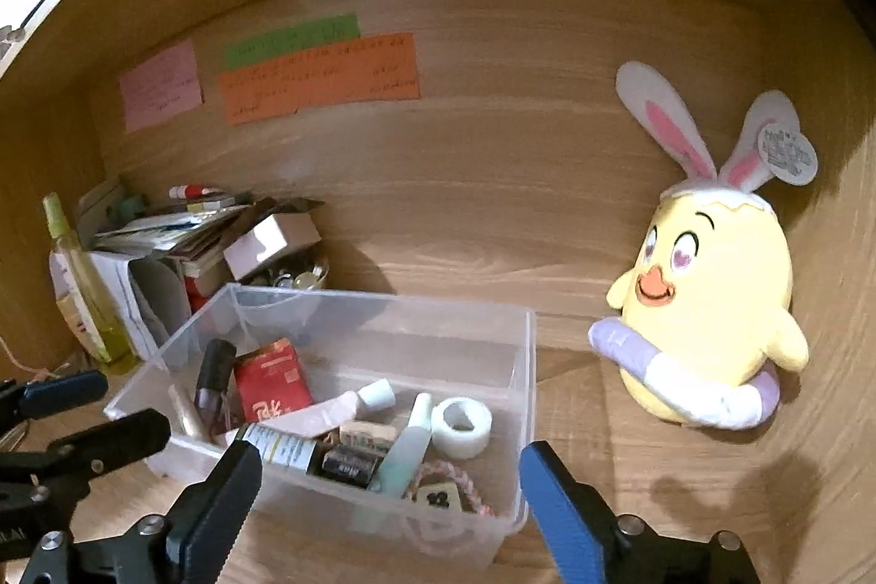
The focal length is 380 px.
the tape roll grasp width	38 millimetres.
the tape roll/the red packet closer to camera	The tape roll.
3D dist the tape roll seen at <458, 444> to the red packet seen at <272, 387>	149 millimetres.
